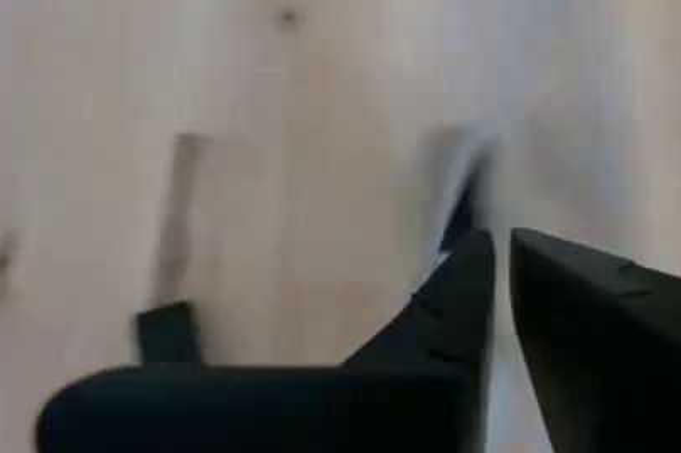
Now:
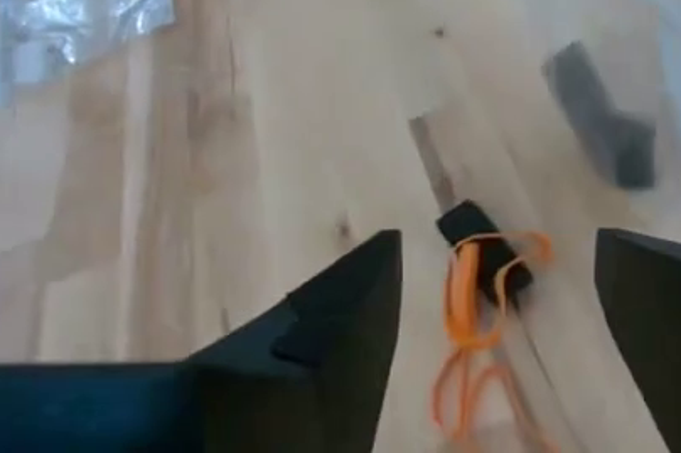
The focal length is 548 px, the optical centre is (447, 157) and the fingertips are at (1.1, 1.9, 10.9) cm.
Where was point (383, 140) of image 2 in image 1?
[129, 149]
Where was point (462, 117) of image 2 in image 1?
[255, 155]
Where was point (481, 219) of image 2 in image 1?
[189, 347]
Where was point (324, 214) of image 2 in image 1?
out of view
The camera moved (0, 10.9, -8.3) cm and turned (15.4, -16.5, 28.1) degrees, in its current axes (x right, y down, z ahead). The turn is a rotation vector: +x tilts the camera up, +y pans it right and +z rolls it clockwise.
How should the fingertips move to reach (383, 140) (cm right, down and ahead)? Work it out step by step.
Match in image 1: (129, 149)
Lens distortion: small
With the camera's turn undone = (129, 149) rotated by (-15.4, 16.5, -28.1) degrees = (362, 397)
Disparity in y = 397 - 140 = 257 px
Pixels from centre = 397 - 157 = 240 px
Depth = (focal length * move down - pixels from centre * move ahead) / disparity = (548 * 10.9 - 240 * (-8.3)) / 257 = (5973.2 - (-1992)) / 257 = 7965.2 / 257 = 31.0 cm
Right of the camera = (x - centre x) * depth / focal length = (383 - 447) * 31.0 / 548 = -3.6 cm
Down from the camera = (y - centre y) * depth / focal length = (140 - 157) * 31.0 / 548 = -1.0 cm
From the fingertips = (right, down, depth) - fingertips = (-3.6, -1.0, 31.0) - (1.1, 1.9, 10.9) = (-4.7, -2.9, 20.1) cm
Would closing now pinch that exact spot? no
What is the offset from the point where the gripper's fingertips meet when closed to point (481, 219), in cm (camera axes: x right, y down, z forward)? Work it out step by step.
Match in image 1: (189, 347)
Lens distortion: small
With the camera's turn undone = (189, 347) rotated by (-15.4, 16.5, -28.1) degrees = (496, 585)
Disparity in y = 585 - 219 = 366 px
Pixels from centre = 585 - 157 = 428 px
Depth = (focal length * move down - pixels from centre * move ahead) / disparity = (548 * 10.9 - 428 * (-8.3)) / 366 = (5973.2 - (-3552.4)) / 366 = 9525.6 / 366 = 26.0 cm
Right of the camera = (x - centre x) * depth / focal length = (481 - 447) * 26.0 / 548 = 1.6 cm
Down from the camera = (y - centre y) * depth / focal length = (219 - 157) * 26.0 / 548 = 2.9 cm
From the fingertips = (right, down, depth) - fingertips = (1.6, 2.9, 26.0) - (1.1, 1.9, 10.9) = (0.5, 1.0, 15.1) cm
Would closing now pinch that exact spot? no
